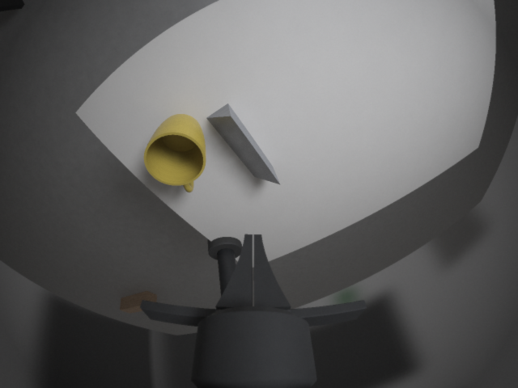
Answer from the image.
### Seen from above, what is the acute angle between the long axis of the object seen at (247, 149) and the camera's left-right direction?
60 degrees.

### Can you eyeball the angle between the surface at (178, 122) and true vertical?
4 degrees.

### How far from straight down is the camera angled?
45 degrees.

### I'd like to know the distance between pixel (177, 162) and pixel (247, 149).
10.9 cm.

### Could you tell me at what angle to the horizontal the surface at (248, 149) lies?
52 degrees.

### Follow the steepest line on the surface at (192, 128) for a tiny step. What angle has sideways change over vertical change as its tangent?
3 degrees.

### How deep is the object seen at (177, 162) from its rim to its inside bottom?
7.4 cm.

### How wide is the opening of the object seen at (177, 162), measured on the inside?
7.5 cm.

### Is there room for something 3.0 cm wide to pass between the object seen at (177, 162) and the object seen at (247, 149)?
No.

